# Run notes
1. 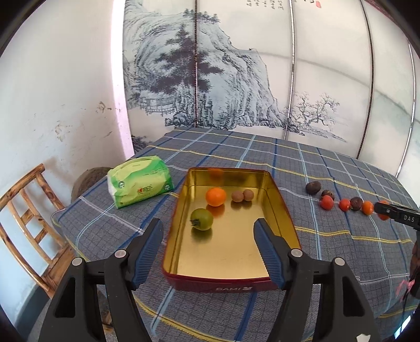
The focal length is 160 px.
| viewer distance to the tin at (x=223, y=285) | 154 mm. |
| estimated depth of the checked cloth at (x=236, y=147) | 574 mm. |
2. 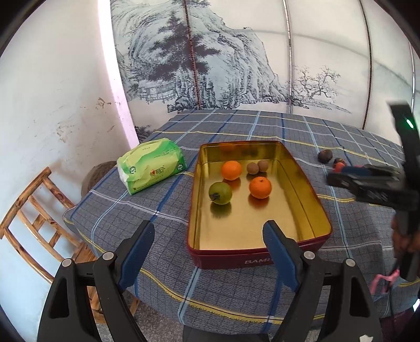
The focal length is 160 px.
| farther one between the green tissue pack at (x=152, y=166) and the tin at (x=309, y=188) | The green tissue pack. |
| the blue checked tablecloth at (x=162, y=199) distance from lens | 283 mm. |
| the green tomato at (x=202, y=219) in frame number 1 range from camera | 249 mm. |
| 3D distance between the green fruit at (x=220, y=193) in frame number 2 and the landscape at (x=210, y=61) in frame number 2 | 739 mm. |
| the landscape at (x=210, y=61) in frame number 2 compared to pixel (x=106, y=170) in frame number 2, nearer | The landscape at (x=210, y=61) in frame number 2. |
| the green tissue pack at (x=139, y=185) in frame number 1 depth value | 301 mm. |
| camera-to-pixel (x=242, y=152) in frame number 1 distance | 535 mm. |
